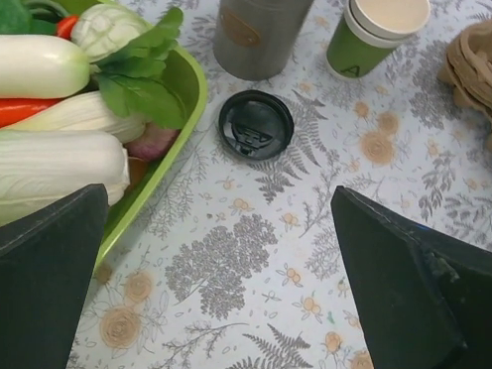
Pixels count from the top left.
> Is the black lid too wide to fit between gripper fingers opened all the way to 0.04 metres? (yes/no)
Yes
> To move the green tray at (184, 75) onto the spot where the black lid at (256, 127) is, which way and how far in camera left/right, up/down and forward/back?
Right 0.084 metres, down 0.055 metres, forward 0.049 metres
